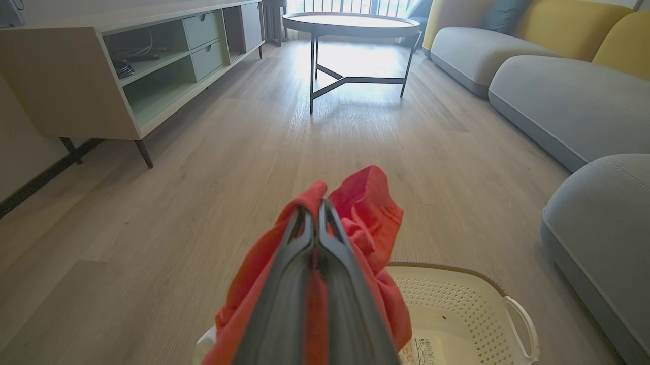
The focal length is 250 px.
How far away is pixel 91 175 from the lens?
1.008 m

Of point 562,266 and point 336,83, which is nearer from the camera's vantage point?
point 562,266

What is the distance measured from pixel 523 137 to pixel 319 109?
1178 mm

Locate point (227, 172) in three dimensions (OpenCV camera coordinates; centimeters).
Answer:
(-39.4, -0.7, 103.4)

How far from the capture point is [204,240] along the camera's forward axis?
2.510 ft

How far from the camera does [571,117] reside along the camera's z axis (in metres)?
1.038

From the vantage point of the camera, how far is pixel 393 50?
9.938 ft

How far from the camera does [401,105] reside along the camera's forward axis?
164.5 cm

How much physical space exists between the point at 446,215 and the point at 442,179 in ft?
0.709

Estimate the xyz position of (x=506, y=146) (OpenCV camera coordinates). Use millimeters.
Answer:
(953, -146, 1262)

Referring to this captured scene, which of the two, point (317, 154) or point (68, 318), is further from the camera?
point (317, 154)

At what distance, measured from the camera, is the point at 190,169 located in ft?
3.436

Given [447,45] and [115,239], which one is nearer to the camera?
[115,239]

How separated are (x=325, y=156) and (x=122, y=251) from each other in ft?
2.647

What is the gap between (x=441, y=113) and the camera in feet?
5.137

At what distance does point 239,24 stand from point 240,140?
110.2cm

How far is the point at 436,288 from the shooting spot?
0.556 metres
